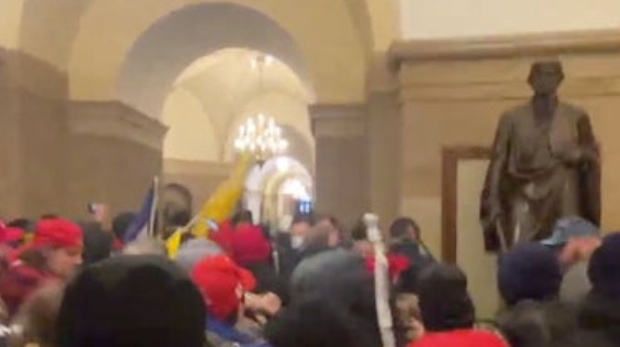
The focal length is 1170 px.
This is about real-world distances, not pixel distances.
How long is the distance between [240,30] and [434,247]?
5587mm

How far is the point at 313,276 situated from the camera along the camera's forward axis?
3.86 meters

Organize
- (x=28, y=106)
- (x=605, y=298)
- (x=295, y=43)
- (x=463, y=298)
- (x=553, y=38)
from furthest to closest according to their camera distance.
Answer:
(x=295, y=43) > (x=28, y=106) > (x=553, y=38) > (x=463, y=298) > (x=605, y=298)

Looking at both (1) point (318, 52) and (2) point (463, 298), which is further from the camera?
(1) point (318, 52)

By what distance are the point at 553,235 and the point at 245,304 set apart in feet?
10.3

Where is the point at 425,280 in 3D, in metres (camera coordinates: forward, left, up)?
(3.77, -0.37, -0.34)

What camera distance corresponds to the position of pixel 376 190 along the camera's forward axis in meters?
10.9

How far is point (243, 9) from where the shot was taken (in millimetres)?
13460

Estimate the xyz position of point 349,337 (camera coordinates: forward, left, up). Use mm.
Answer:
(2578, -88, -363)

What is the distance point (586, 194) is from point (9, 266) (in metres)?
4.62

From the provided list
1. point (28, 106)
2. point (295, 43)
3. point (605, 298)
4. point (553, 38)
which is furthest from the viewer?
point (295, 43)

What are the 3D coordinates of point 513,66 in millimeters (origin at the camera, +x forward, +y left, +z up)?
(9553, -1650, 864)

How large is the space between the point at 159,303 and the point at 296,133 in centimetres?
2565

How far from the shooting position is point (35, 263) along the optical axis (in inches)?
169

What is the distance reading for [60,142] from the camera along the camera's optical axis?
40.5ft

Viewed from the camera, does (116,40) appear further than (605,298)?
Yes

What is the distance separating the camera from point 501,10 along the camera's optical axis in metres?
9.59

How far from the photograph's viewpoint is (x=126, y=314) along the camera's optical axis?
1.88 m

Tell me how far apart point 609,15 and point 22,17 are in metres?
5.40

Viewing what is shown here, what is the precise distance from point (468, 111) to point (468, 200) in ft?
2.41

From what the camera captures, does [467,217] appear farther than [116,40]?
No

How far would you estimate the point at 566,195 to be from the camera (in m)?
7.85

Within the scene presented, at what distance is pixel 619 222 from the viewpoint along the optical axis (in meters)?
9.34
